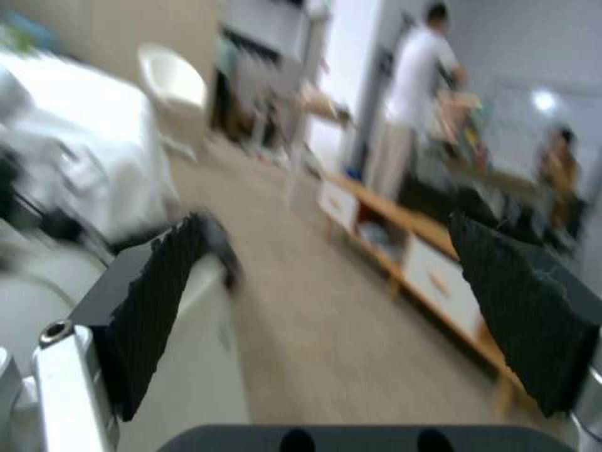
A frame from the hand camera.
Question: Depth of pixel <371, 279> from the viewer? Give it in m. No need to be exact.
Answer: 2.1

Question: From where this photo was taken, how far away is pixel <357, 387>? Give it in m. No need to be exact.
Answer: 1.1

Question: From where the camera stands, is pixel <204, 148> or pixel <115, 54> closer?
Answer: pixel <115, 54>

Question: Roughly how much farther back than pixel <386, 414> is pixel <134, 51>? Give it in m. No need to be exact.
Answer: 2.4

Question: What depth does the camera see pixel <153, 64> at? Give it in m. No need to be exact.
Answer: 3.1

Question: dist pixel <204, 148> to pixel <371, 279>? Give it in m. No need to be exact.
Answer: 3.0

Question: What's the as-the-crow-flies distance from pixel <134, 51> to pixel <153, 64>? Give it in m. No need to be exact.
Answer: 0.6

